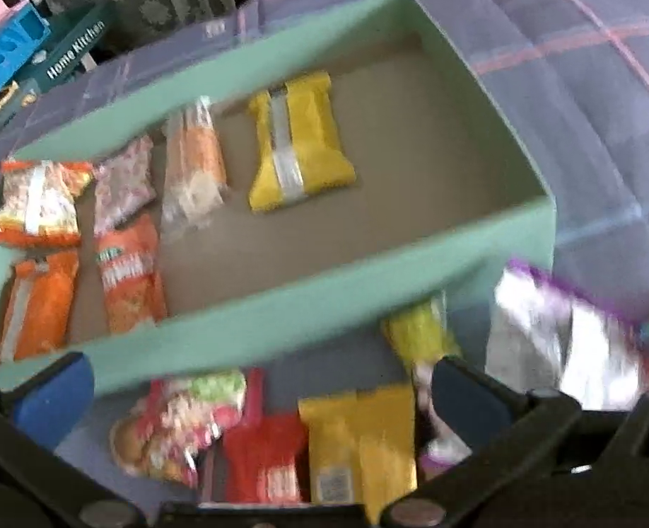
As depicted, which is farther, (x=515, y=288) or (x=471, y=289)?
(x=471, y=289)

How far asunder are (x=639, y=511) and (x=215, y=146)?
1.182 feet

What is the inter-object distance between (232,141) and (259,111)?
0.111ft

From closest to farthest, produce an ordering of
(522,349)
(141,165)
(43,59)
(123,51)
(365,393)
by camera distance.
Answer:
(522,349)
(365,393)
(141,165)
(43,59)
(123,51)

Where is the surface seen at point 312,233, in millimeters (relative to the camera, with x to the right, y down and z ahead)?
(-7, -19, 322)

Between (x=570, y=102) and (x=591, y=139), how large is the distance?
3.7 centimetres

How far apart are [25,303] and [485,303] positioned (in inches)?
12.10

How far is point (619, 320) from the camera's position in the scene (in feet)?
0.706

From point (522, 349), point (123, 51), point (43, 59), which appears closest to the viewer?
point (522, 349)

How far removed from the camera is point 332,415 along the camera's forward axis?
0.233 meters

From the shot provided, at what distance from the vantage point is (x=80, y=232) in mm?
395

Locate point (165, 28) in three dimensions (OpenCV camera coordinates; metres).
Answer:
(-0.347, -0.527, 1.057)

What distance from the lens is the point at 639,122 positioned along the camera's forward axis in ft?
0.955

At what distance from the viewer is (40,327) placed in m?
0.322

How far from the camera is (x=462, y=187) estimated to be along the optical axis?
30.6cm

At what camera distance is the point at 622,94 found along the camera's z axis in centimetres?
30.9

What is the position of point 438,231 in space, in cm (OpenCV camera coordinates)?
(6.5, -1.8, 29.4)

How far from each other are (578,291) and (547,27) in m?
0.258

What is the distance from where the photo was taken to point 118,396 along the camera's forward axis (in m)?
0.294

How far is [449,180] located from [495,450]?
258mm

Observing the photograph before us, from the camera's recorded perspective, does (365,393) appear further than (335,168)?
No

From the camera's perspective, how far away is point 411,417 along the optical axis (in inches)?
8.71

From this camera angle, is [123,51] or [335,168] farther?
[123,51]
